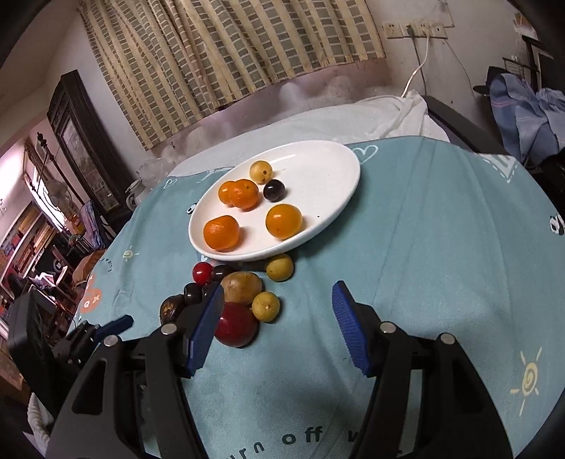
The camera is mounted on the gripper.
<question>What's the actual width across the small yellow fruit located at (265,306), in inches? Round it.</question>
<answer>1 in</answer>
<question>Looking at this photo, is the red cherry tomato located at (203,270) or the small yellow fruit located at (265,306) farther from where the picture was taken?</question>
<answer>The red cherry tomato</answer>
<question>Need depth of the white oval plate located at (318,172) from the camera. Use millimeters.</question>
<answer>318 mm</answer>
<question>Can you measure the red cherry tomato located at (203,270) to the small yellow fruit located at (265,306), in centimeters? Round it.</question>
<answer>10 cm</answer>
